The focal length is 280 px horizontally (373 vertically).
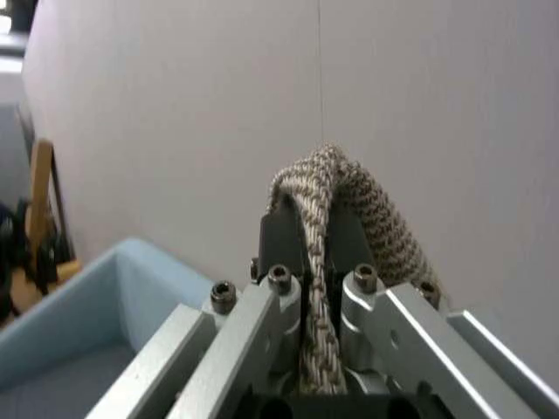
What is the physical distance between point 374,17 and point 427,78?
0.120 meters

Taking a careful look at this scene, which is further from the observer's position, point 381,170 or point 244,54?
point 244,54

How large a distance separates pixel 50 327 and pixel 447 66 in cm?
158.7

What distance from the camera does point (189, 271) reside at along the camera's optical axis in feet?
3.490

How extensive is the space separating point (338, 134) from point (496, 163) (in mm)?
253

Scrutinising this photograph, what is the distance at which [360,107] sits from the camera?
1.665ft

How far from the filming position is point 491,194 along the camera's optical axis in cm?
39.6

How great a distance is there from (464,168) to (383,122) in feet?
0.437

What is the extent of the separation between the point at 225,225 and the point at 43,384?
99.4cm

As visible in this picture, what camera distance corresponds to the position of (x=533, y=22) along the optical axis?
0.340 m

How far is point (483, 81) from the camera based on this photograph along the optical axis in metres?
0.382

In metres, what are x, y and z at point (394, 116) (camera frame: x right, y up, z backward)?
(0.195, 0.118, -0.469)

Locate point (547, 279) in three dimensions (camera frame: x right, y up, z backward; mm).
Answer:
(353, -67, -366)

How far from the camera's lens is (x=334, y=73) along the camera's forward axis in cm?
53.4

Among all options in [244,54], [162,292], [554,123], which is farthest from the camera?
[162,292]

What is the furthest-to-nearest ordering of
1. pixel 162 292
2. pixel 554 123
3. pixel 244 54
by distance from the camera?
pixel 162 292
pixel 244 54
pixel 554 123

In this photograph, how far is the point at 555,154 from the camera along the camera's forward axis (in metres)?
0.344

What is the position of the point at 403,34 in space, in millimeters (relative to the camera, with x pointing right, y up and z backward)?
(199, 208, -440)

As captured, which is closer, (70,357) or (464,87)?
(464,87)

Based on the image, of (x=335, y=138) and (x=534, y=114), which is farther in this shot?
(x=335, y=138)

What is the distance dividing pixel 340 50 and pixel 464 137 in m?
0.238

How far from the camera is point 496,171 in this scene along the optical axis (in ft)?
1.272

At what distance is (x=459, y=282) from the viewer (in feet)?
1.438
